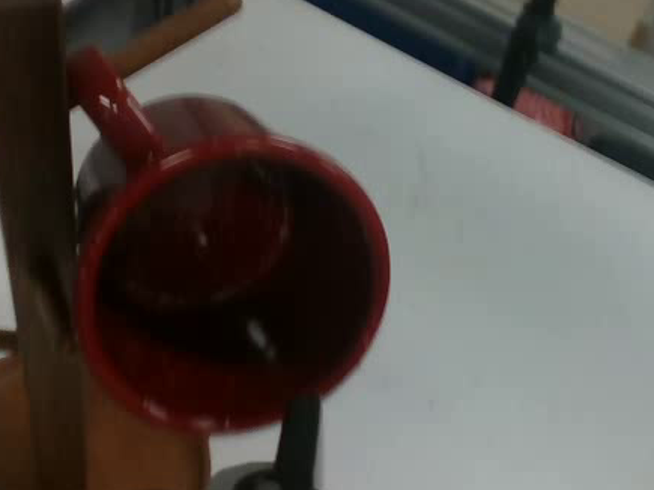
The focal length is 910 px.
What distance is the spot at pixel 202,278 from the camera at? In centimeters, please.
36.0 centimeters, roughly.
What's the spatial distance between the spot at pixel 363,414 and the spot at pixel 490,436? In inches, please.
Just about 3.1 inches.
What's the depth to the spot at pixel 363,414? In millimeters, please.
Approximately 541 millimeters.
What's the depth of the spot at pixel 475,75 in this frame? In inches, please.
Close to 41.7 inches.
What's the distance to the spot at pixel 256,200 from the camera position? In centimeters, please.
I'd say 34.9 centimeters.
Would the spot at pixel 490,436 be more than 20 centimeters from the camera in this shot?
Yes.
